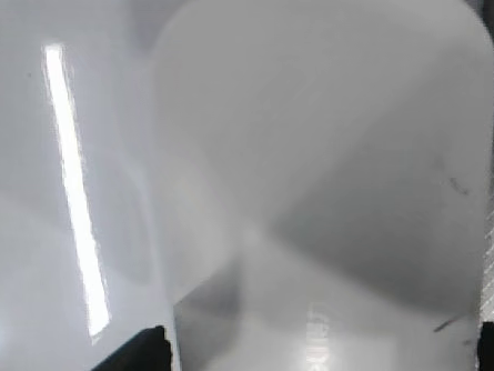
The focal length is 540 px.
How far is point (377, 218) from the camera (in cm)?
9.6
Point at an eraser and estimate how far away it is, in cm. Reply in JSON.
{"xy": [324, 256], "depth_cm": 10.0}
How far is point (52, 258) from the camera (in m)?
0.148
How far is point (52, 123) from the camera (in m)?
0.134
